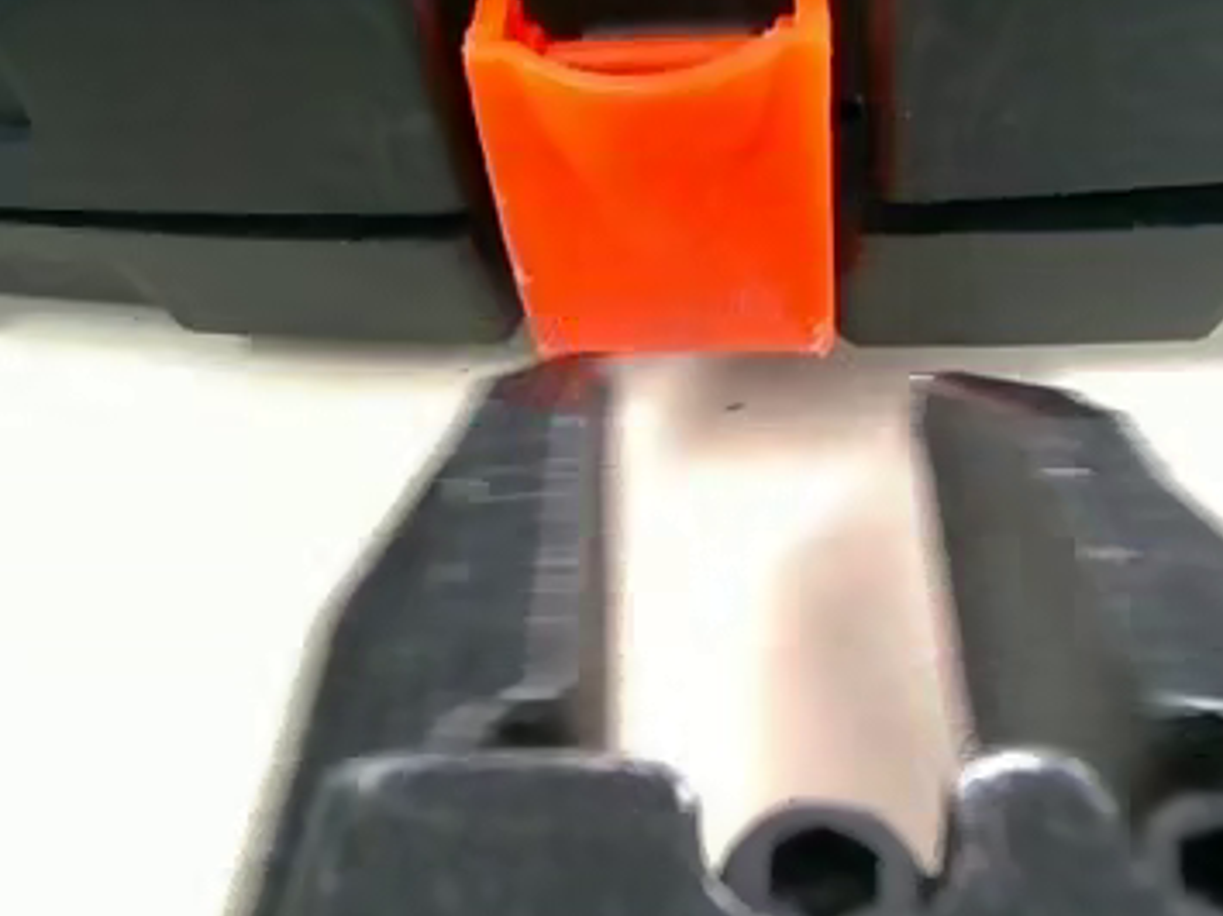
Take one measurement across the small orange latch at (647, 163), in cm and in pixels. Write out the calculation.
Real size ≈ 2.5 cm
Edges: (487, 169), (834, 157)
Apparent size = √((834 - 487)² + (169 - 157)²) = 347 px
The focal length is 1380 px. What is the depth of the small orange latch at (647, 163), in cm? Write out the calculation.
Distance = focal length · real size / apparent size = 1380 · 2.5 / 347 = 9.9 cm
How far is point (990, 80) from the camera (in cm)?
10.2
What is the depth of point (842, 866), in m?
0.061
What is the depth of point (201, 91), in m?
0.108
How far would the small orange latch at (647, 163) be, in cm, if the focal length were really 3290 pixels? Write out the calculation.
Distance = focal length · real size / apparent size = 3290 · 2.5 / 347 = 23.7 cm
